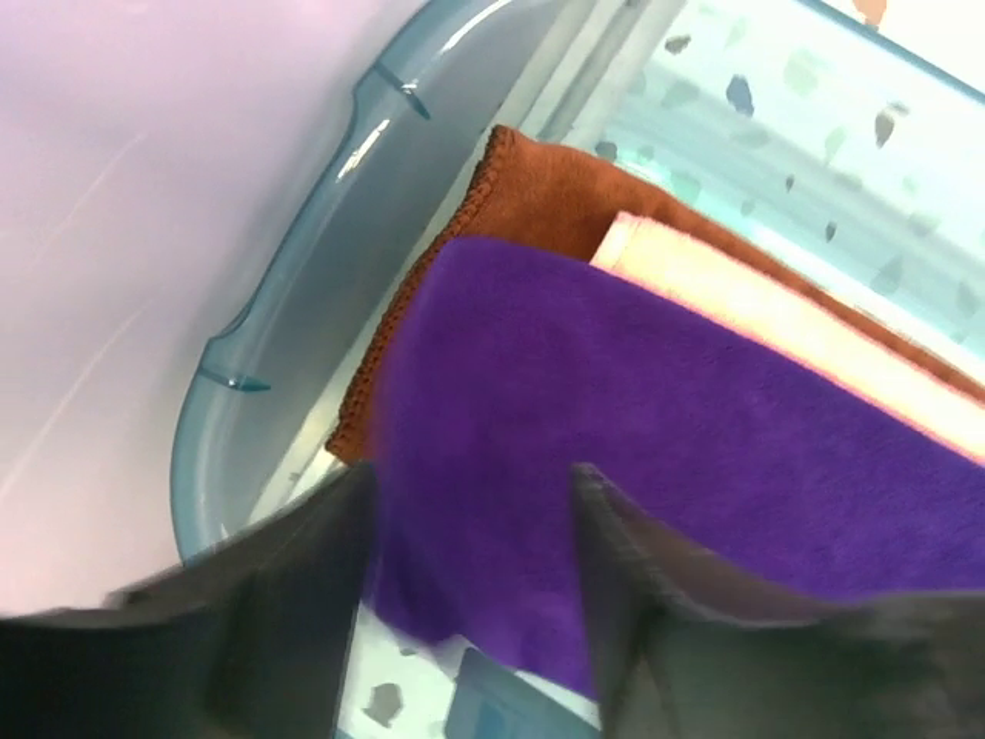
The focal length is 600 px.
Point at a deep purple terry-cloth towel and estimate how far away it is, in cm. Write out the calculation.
Location: (534, 362)
Edge pixels: (377, 410), (920, 587)
Size in the image = √((920 − 377)² + (587 − 410)²) = 571 px
Actual size ≈ 18.7 cm
Depth = focal length × actual size / size in the image = 600 × 18.7 / 571 = 19.6 cm
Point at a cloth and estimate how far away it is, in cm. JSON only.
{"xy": [651, 254], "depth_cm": 20.2}
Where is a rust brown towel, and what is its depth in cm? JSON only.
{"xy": [542, 196], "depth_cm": 21.2}
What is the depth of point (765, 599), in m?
0.067
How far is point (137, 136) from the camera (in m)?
0.113
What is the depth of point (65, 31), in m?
0.090
